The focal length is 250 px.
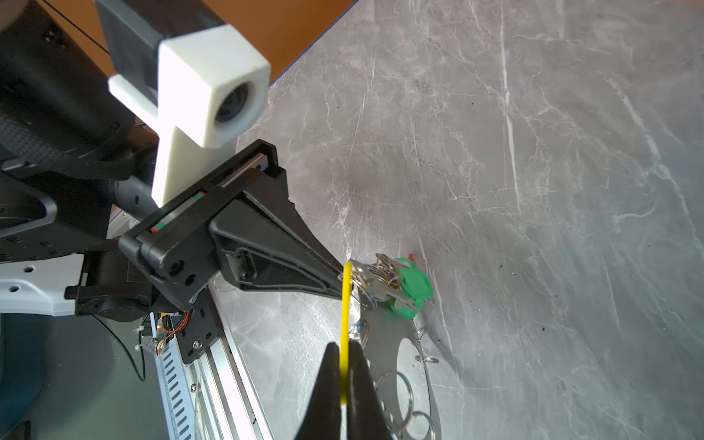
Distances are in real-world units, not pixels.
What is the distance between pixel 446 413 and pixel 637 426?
146 millimetres

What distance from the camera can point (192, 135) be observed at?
0.090 meters

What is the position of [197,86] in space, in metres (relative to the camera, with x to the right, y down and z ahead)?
(-0.046, -0.037, 0.077)

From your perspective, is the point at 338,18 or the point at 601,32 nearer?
the point at 601,32

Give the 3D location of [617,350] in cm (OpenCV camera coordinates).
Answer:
(24.5, 11.5, 22.1)

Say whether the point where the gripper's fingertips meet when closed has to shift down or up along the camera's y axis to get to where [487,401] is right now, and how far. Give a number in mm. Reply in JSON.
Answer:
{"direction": "down", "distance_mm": 120}

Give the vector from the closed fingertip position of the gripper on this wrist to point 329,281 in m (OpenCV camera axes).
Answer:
(-0.007, -0.015, 0.041)

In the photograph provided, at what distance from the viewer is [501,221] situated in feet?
0.944

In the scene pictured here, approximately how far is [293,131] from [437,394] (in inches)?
16.45

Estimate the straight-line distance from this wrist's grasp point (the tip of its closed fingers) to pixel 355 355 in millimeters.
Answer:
13

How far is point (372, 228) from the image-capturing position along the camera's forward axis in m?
0.339

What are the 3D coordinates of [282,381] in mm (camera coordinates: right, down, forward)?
(-77, 197, 309)

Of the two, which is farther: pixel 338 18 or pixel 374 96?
pixel 338 18

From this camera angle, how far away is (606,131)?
283 millimetres

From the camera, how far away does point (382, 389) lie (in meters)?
0.123

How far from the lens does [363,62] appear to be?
456mm

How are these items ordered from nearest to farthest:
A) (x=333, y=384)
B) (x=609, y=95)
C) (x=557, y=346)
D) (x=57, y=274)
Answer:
(x=333, y=384) < (x=557, y=346) < (x=57, y=274) < (x=609, y=95)

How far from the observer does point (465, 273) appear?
0.924 feet

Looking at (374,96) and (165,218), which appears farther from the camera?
(374,96)

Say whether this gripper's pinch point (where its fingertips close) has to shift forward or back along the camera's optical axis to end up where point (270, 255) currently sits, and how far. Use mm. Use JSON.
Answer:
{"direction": "forward", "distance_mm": 37}

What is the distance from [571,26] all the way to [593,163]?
0.204 m

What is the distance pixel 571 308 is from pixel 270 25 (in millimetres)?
638

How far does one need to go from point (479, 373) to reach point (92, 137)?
1.152ft

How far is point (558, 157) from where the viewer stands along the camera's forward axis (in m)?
0.291

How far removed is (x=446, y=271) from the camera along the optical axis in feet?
0.948

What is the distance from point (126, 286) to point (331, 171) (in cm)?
29.3

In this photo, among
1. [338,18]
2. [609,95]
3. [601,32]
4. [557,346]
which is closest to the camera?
[557,346]
